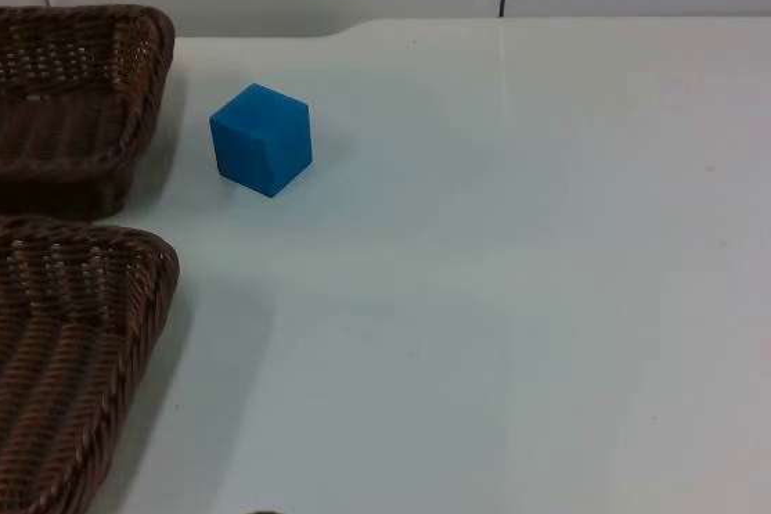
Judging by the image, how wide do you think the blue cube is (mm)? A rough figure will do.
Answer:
Probably around 78 mm.
